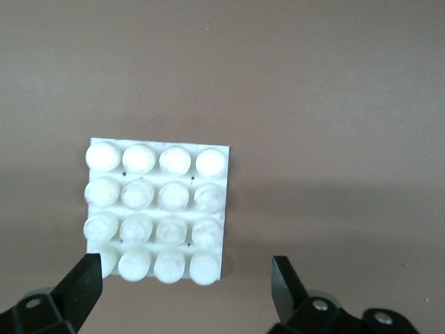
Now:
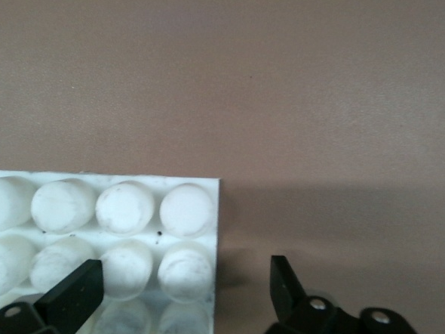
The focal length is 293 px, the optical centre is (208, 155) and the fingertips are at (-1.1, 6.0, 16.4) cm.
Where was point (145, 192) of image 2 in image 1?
[187, 152]
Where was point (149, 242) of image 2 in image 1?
[187, 183]
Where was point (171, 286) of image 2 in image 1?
[201, 204]
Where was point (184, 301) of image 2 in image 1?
[208, 215]
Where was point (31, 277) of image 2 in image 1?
[122, 198]
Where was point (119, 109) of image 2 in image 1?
[169, 102]
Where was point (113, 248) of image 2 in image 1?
[168, 183]
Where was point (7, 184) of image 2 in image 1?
[109, 146]
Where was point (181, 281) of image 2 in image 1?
[207, 202]
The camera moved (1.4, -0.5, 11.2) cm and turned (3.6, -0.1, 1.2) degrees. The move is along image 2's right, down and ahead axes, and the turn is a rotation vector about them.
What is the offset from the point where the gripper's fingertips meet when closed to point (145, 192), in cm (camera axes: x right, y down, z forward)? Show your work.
In image 1: (187, 152)
Lens distortion: small
With the camera's turn undone = (187, 152) rotated by (-3.6, 0.1, -1.2) degrees = (188, 171)
Parallax in x = 188 − 145 = 43 px
Pixels from centre = 188 − 208 = -20 px
Depth = (focal length × move right − pixels from centre × move ahead) ÷ parallax = (293 × 1.4 − (-20) × 11.2) ÷ 43 = (410.2 − (-224)) ÷ 43 = 634.2 ÷ 43 = 14.7 cm
Right of the camera = (x − centre x) × depth ÷ focal length = (145 − 208) × 14.7 ÷ 293 = -3.2 cm
Down from the camera = (y − centre y) × depth ÷ focal length = (192 − 155) × 14.7 ÷ 293 = 1.9 cm
Offset = (right, down, depth) − fingertips = (-3.2, 1.9, 14.7) − (-1.1, 6.0, 16.4) = (-2.1, -4.1, -1.7) cm
Between the fingers? no
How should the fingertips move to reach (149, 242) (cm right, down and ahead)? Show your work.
In image 1: (187, 183)
Lens distortion: small
With the camera's turn undone = (187, 183) rotated by (-3.6, 0.1, -1.2) degrees = (188, 202)
Parallax in y = 202 − 242 = -40 px
Pixels from centre = 202 − 155 = 47 px
Depth = (focal length × move down − pixels from centre × move ahead) ÷ parallax = (293 × (-0.5) − 47 × 11.2) ÷ (-40) = (-146.5 − 526.4) ÷ (-40) = -672.9 ÷ (-40) = 16.8 cm
Right of the camera = (x − centre x) × depth ÷ focal length = (149 − 208) × 16.8 ÷ 293 = -3.4 cm
Down from the camera = (y − centre y) × depth ÷ focal length = (242 − 155) × 16.8 ÷ 293 = 5.0 cm
Offset = (right, down, depth) − fingertips = (-3.4, 5.0, 16.8) − (-1.1, 6.0, 16.4) = (-2.3, -1.0, 0.4) cm
Between the fingers? maybe
